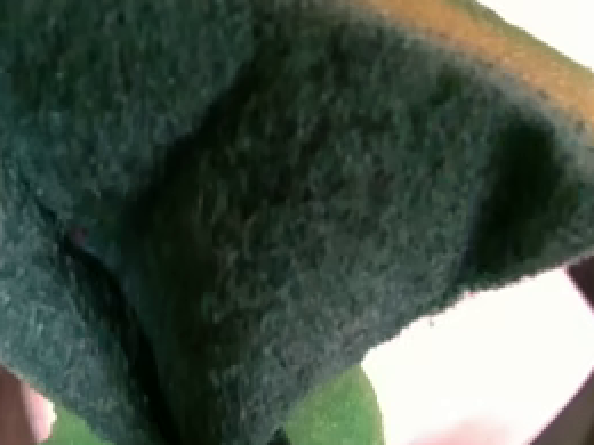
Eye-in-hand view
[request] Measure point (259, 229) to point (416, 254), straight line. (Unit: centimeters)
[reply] Approximately 1.6 cm
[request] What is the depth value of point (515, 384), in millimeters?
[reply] Approximately 254 mm
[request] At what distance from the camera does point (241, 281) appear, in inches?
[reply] Approximately 2.7 in
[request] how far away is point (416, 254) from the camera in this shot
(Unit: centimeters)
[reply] Approximately 7.2 cm
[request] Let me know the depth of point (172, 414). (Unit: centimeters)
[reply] Approximately 7.4 cm
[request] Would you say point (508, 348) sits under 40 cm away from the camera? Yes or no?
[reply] Yes
